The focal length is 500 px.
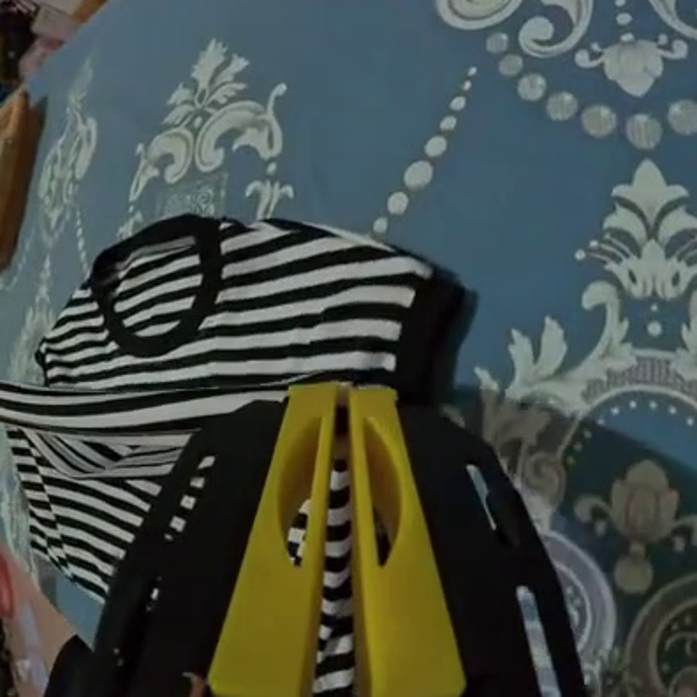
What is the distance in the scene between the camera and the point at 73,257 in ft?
2.269

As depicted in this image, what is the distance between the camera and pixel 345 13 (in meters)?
0.403

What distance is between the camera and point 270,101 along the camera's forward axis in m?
0.448

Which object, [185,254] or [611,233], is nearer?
[611,233]

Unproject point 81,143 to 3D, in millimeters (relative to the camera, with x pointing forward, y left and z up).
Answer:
(741, 447, 360)

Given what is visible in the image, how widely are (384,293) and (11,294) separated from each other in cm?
92.0

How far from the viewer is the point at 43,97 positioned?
37.85 inches

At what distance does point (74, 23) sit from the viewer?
2.589m

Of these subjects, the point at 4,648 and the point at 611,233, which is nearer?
the point at 611,233

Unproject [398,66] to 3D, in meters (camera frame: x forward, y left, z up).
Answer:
(0.360, -0.040, 0.223)

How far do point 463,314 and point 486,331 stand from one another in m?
0.019

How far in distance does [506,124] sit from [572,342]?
15.0 centimetres

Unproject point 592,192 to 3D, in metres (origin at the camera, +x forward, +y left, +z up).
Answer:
(0.262, -0.140, 0.092)

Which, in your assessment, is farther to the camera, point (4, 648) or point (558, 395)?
point (4, 648)

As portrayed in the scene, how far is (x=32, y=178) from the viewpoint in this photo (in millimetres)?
897

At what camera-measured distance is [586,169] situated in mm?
265

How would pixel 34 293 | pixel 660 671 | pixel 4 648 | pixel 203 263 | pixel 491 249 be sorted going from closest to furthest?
1. pixel 660 671
2. pixel 491 249
3. pixel 203 263
4. pixel 34 293
5. pixel 4 648

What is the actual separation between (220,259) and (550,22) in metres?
0.322

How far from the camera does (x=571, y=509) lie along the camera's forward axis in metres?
0.244

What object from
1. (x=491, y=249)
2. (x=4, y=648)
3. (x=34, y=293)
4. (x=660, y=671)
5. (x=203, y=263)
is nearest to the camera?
(x=660, y=671)

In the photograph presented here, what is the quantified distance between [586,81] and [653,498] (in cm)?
24.7

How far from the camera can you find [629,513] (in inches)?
8.87

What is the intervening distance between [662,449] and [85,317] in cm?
61.5
